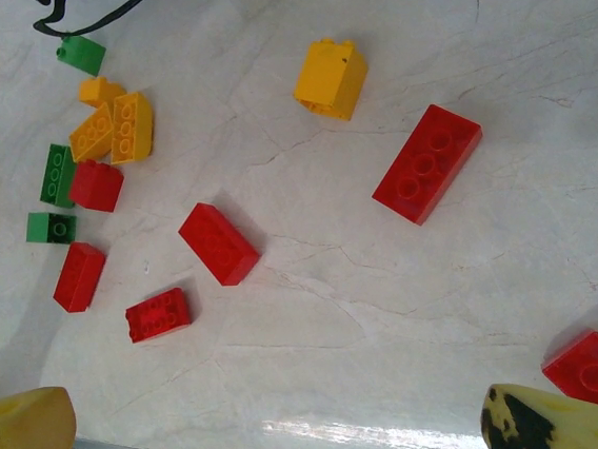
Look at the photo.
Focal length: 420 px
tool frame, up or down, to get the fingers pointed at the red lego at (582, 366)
down
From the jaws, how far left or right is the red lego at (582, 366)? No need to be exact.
0.15 m to the right
